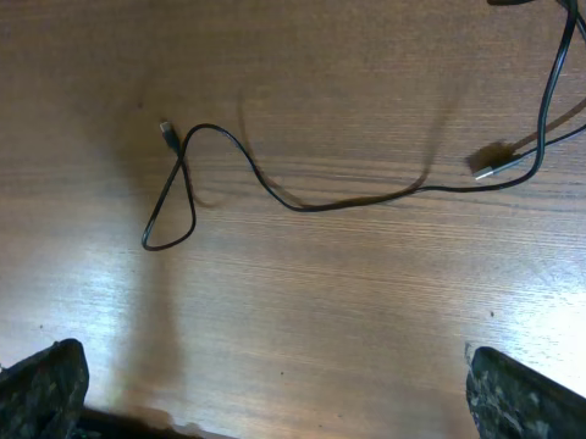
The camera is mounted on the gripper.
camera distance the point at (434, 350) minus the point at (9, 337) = -0.166 m
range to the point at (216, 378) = 0.442 m
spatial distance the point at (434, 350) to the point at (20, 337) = 0.518 m
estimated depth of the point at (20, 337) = 0.516 m
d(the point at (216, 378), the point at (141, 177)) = 0.237 m
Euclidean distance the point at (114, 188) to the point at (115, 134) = 0.055 m
